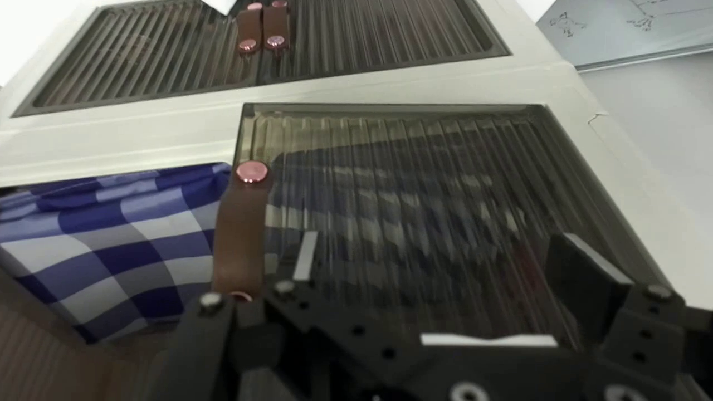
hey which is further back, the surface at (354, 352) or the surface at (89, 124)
The surface at (89, 124)

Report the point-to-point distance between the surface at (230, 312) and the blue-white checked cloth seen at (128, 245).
26.1 cm

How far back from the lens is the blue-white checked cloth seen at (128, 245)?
32.0 cm

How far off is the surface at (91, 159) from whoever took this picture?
28.5 cm

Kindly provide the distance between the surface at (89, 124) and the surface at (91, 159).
4.4 cm

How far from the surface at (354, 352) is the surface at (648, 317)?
7.3 cm

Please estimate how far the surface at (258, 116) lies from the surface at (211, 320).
20.9 cm

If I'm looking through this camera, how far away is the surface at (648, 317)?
9.9 cm

